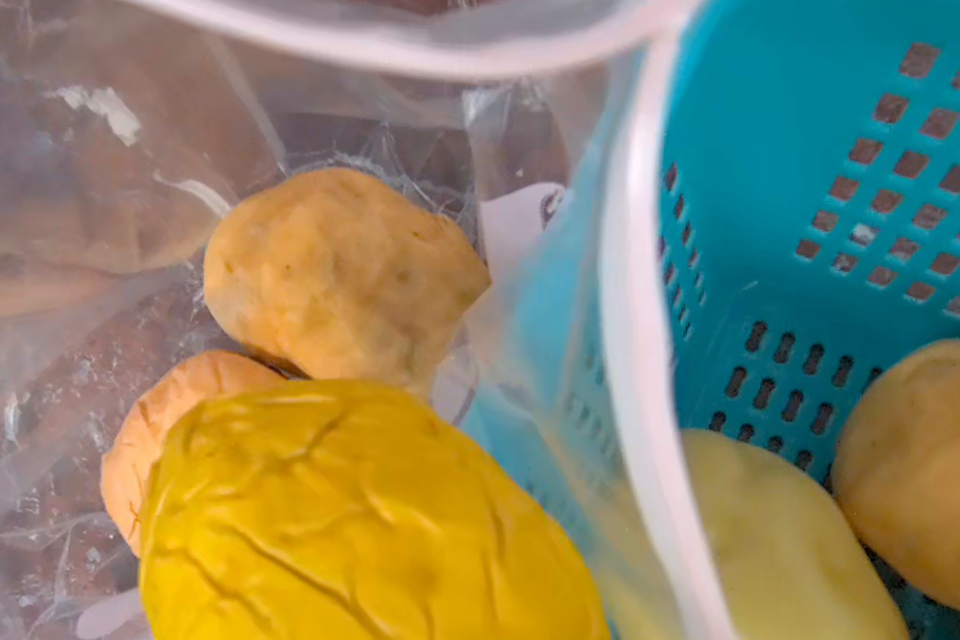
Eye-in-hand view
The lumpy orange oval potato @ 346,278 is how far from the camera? 208 mm.
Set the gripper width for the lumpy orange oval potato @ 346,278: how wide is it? 78 mm.
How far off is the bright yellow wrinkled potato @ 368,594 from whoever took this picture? 92 mm.
